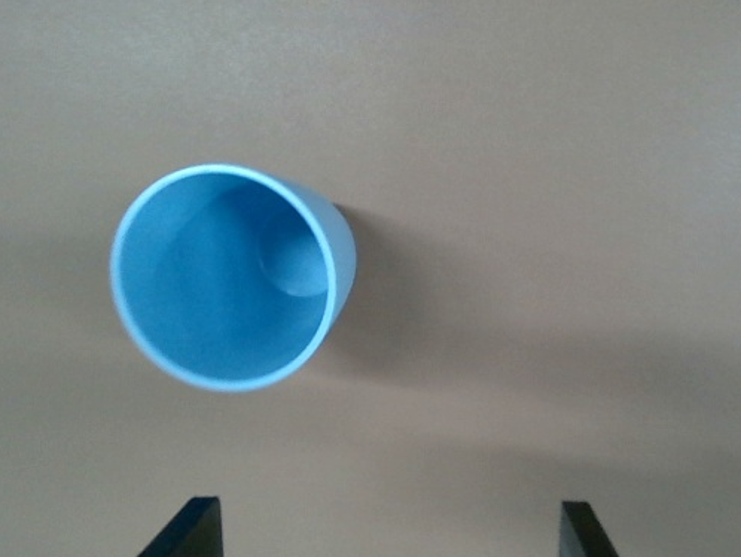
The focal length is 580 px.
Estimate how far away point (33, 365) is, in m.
0.319
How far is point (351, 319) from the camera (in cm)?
30.7
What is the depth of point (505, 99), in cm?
28.3
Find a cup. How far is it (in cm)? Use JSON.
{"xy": [232, 261], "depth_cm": 27.9}
